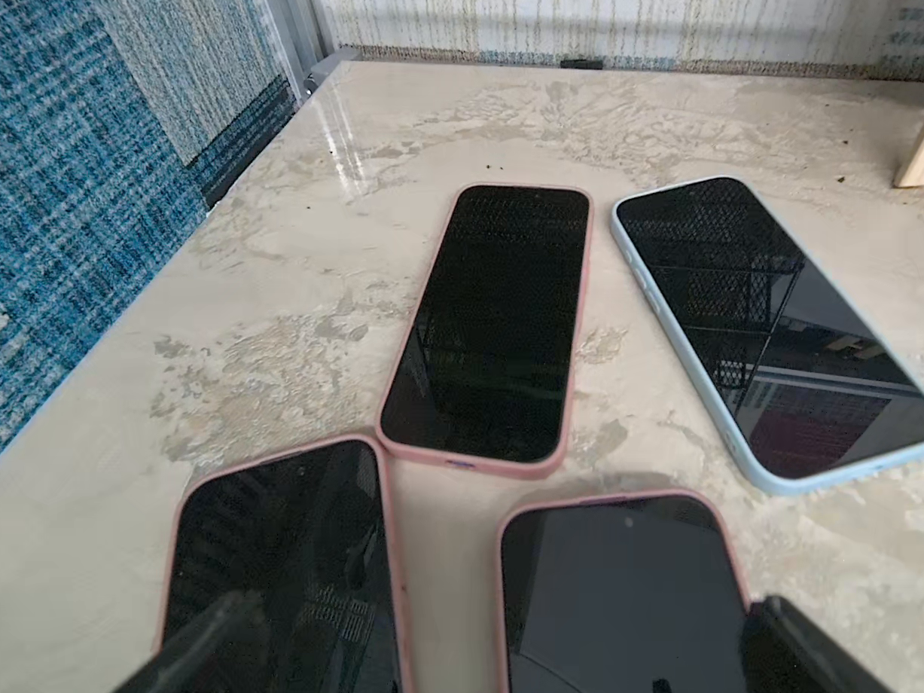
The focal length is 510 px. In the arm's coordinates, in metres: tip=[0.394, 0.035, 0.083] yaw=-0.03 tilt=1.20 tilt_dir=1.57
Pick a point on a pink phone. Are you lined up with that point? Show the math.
Pink phone: at (287, 523)
Spot straight below the gripper: (522, 676)
Error right in the image ~ -0.076 m
Error up in the image ~ 0.042 m
Image right, in the arm's axes = (cos(yaw), sin(yaw)) = (cos(-0.03), sin(-0.03)) = (1.000, -0.030)
Image up, in the arm's axes = (-sin(yaw), cos(yaw)) = (0.030, 1.000)
Move = error right * image right + error up * image up = -0.076 * (1.000, -0.030) + 0.042 * (0.030, 1.000) = (-0.075, 0.044) m
New position = tip + move = (0.394, 0.035) + (-0.075, 0.044) = (0.319, 0.079) m
Length of the move = sqrt((-0.075)**2 + 0.044**2) = 0.087 m
Lined up (within 0.02 m)? 0.087 >= 0.02, so no
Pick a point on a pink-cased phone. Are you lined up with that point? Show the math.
Pink-cased phone: at (433, 456)
Spot straight below the gripper: (522, 676)
Error right in the image ~ -0.031 m
Error up in the image ~ 0.065 m
Image right, in the arm's axes = (cos(yaw), sin(yaw)) = (cos(-0.03), sin(-0.03)) = (1.000, -0.030)
Image up, in the arm's axes = (-sin(yaw), cos(yaw)) = (0.030, 1.000)
Move = error right * image right + error up * image up = -0.031 * (1.000, -0.030) + 0.065 * (0.030, 1.000) = (-0.029, 0.066) m
New position = tip + move = (0.394, 0.035) + (-0.029, 0.066) = (0.365, 0.101) m
Length of the move = sqrt((-0.029)**2 + 0.066**2) = 0.072 m
Lined up (within 0.02 m)? 0.072 >= 0.02, so no
